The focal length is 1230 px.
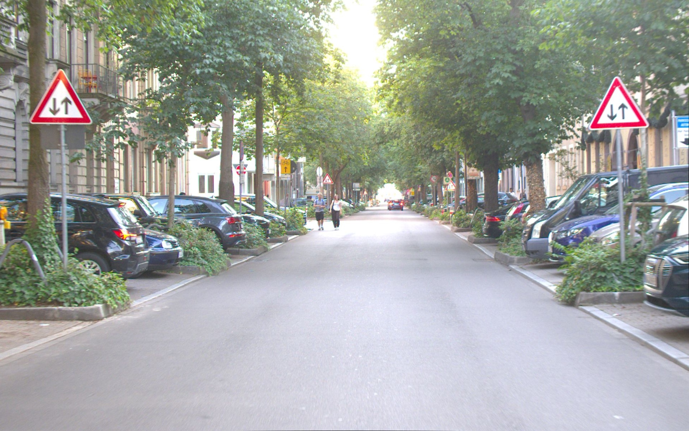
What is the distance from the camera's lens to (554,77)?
3039 centimetres

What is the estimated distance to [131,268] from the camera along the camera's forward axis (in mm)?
20086

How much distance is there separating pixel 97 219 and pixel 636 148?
33.2 metres

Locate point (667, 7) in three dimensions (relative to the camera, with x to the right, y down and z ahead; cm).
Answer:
(467, -290, 1766)

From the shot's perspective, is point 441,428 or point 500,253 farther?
point 500,253

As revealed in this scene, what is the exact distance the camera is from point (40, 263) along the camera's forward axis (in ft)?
56.0

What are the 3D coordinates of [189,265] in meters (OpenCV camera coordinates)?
(-3.17, 1.11, 25.48)

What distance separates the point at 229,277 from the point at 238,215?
7488 millimetres

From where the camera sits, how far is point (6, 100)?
32555mm

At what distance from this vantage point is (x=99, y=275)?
17.2 m

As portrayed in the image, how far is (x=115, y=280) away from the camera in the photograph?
57.3 feet

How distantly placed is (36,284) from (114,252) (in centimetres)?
372

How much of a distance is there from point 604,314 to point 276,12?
11.5 m

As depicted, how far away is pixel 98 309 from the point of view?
16.2 meters

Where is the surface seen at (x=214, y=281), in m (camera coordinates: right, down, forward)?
(-2.55, 1.37, 24.40)

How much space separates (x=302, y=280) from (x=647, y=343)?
37.1ft

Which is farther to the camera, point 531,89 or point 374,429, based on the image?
point 531,89

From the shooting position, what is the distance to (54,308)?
53.6ft

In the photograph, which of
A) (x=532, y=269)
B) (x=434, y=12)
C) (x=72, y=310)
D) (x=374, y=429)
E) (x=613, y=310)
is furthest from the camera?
(x=434, y=12)

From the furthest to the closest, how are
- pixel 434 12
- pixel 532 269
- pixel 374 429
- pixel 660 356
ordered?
pixel 434 12, pixel 532 269, pixel 660 356, pixel 374 429

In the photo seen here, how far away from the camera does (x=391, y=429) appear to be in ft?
27.3

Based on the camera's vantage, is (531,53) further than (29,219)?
Yes

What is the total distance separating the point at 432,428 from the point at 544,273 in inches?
673
